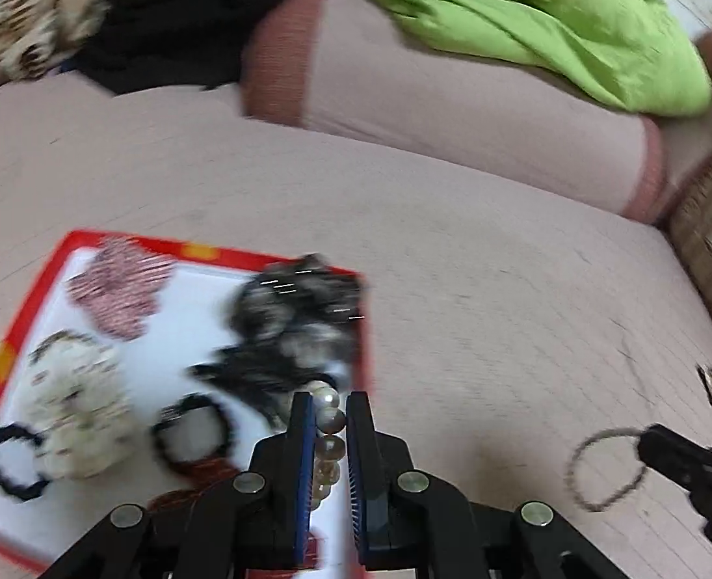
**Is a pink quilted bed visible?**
yes

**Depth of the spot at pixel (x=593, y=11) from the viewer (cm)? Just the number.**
43.9

